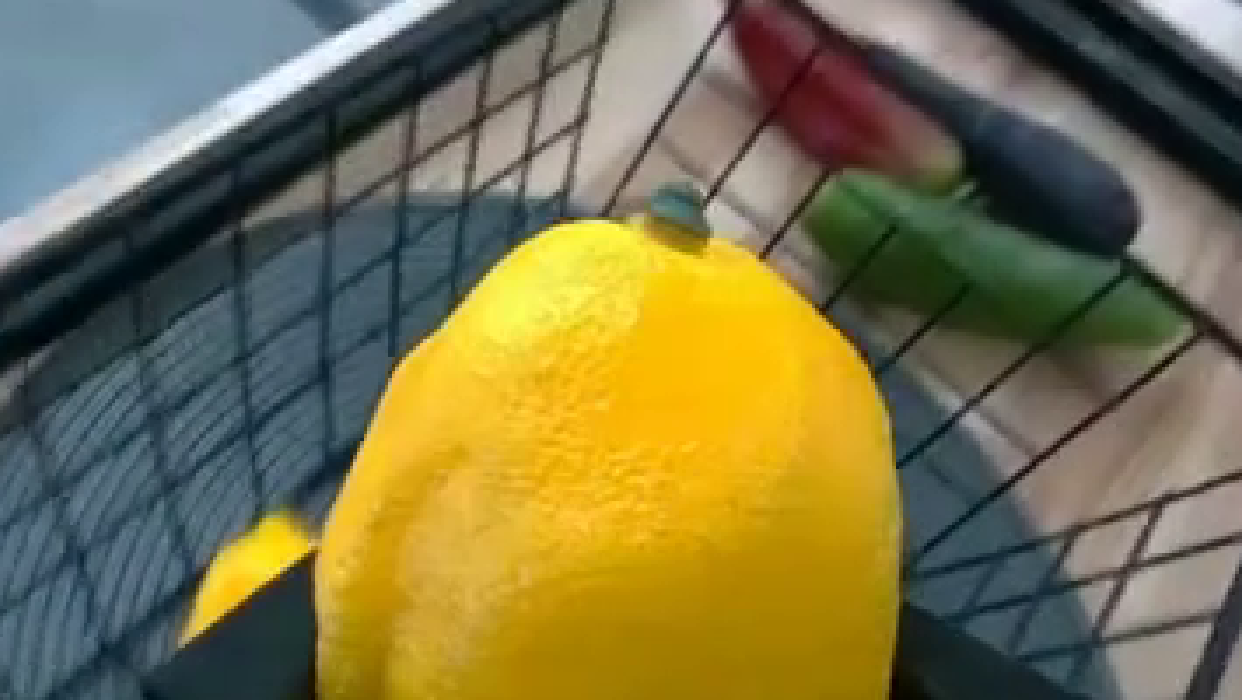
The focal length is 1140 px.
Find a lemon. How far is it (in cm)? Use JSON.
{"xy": [603, 575], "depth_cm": 7.2}
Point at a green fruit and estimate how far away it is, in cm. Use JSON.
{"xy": [946, 253], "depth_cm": 41.7}
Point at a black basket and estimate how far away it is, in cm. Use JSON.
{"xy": [201, 344], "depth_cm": 35.0}
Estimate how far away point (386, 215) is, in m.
0.397
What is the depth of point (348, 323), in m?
0.368
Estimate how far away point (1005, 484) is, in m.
0.389
